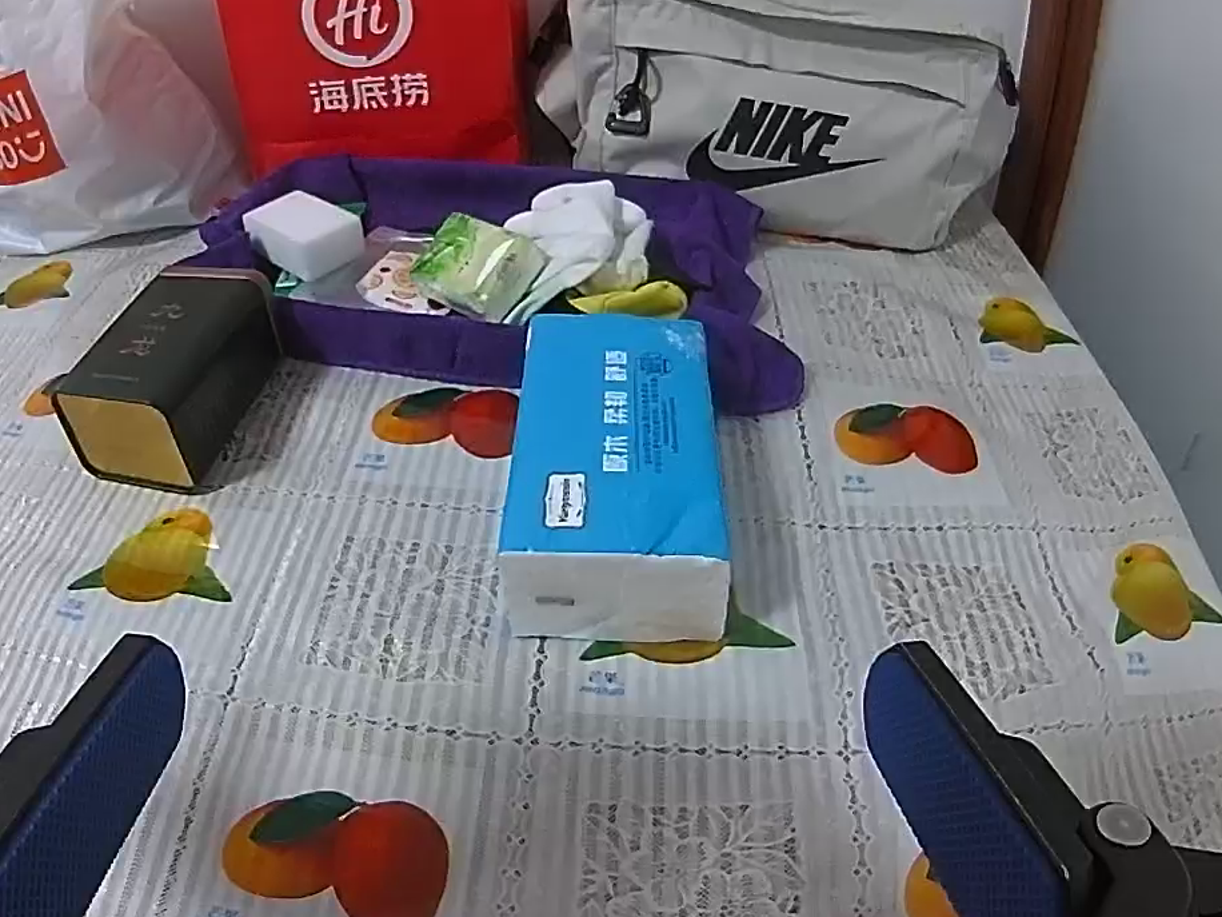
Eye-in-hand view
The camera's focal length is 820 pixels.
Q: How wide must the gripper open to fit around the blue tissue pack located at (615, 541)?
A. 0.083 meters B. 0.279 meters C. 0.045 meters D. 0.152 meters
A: A
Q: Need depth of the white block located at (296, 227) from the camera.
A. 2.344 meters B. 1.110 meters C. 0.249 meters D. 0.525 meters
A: D
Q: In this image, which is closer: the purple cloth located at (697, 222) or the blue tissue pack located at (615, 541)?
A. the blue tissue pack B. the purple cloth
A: A
